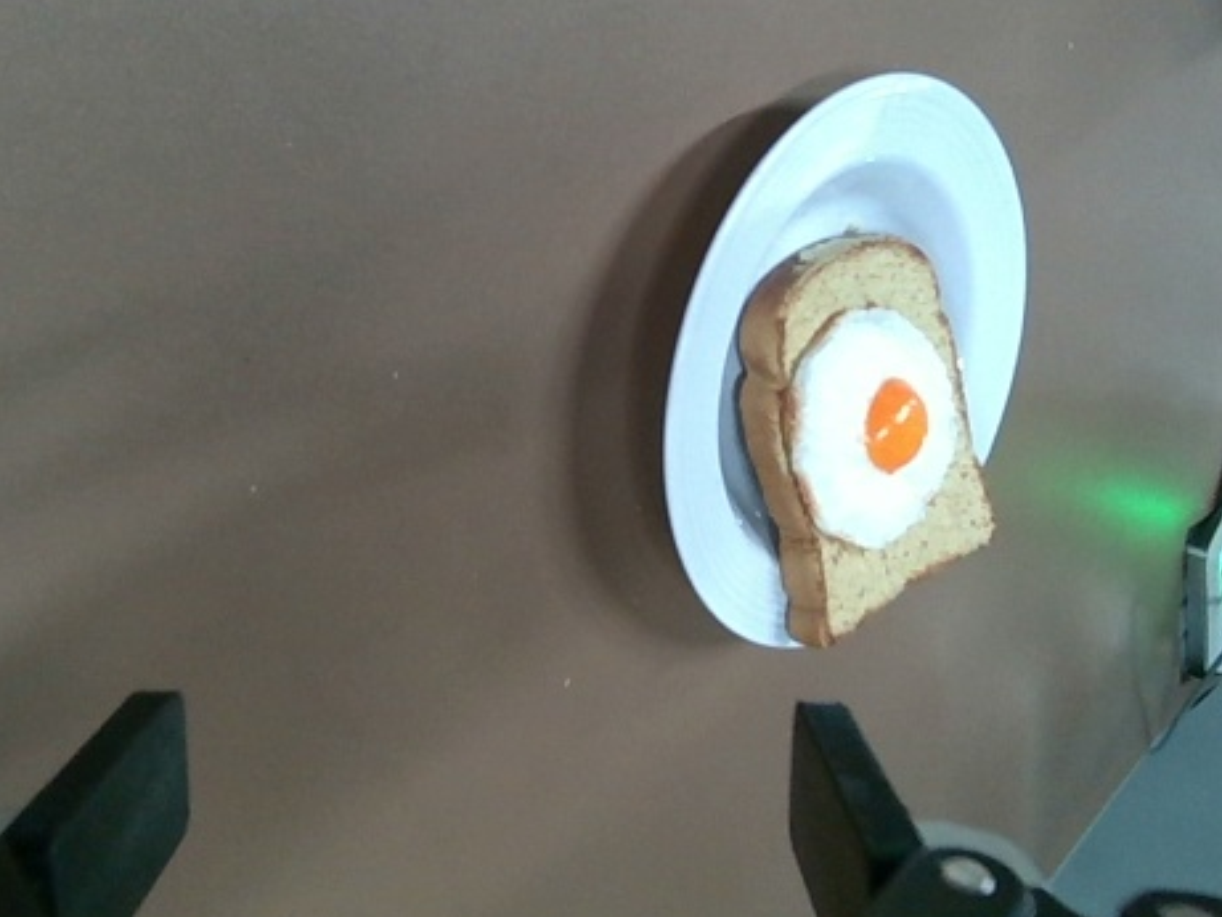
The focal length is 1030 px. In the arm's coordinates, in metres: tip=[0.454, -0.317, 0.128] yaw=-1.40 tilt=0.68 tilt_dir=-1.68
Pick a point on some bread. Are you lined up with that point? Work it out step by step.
Bread: at (807, 303)
Where the gripper would land if lowered straight down: (195, 508)
Offset right in the picture ~ 0.216 m
Offset up in the picture ~ 0.028 m
Picture right, in the arm's axes = (cos(yaw), sin(yaw)) = (cos(-1.40), sin(-1.40)) = (0.170, -0.985)
Picture up, in the arm's axes = (-sin(yaw), cos(yaw)) = (0.985, 0.170)
Move = offset right * picture right + offset up * picture up = 0.216 * (0.170, -0.985) + 0.028 * (0.985, 0.170) = (0.064, -0.208) m
Goal = tip + move = (0.454, -0.317) + (0.064, -0.208) = (0.518, -0.525) m
Distance to move = sqrt(0.064**2 + (-0.208)**2) = 0.218 m
Lined up (within 0.02 m)? 0.218 >= 0.02, so no
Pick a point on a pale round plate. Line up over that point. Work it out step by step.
Pale round plate: at (897, 157)
Where the gripper would land if lowered straight down: (195, 508)
Offset right in the picture ~ 0.256 m
Offset up in the picture ~ 0.078 m
Picture right, in the arm's axes = (cos(yaw), sin(yaw)) = (cos(-1.40), sin(-1.40)) = (0.170, -0.985)
Picture up, in the arm's axes = (-sin(yaw), cos(yaw)) = (0.985, 0.170)
Move = offset right * picture right + offset up * picture up = 0.256 * (0.170, -0.985) + 0.078 * (0.985, 0.170) = (0.120, -0.239) m
Goal = tip + move = (0.454, -0.317) + (0.120, -0.239) = (0.574, -0.556) m
Distance to move = sqrt(0.120**2 + (-0.239)**2) = 0.267 m
Lined up to begin with (within 0.02 m)? 0.267 >= 0.02, so no
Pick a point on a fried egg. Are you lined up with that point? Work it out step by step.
Fried egg: at (873, 443)
Where the gripper would land if lowered straight down: (195, 508)
Offset right in the picture ~ 0.231 m
Offset up in the picture ~ -0.024 m (measured in the arm's xy plane; from this camera angle, the point appears above the landing spot)
Picture right, in the arm's axes = (cos(yaw), sin(yaw)) = (cos(-1.40), sin(-1.40)) = (0.170, -0.985)
Picture up, in the arm's axes = (-sin(yaw), cos(yaw)) = (0.985, 0.170)
Move = offset right * picture right + offset up * picture up = 0.231 * (0.170, -0.985) + (-0.024) * (0.985, 0.170) = (0.016, -0.232) m
Goal = tip + move = (0.454, -0.317) + (0.016, -0.232) = (0.470, -0.549) m
Distance to move = sqrt(0.016**2 + (-0.232)**2) = 0.233 m
Lined up (within 0.02 m)? 0.233 >= 0.02, so no
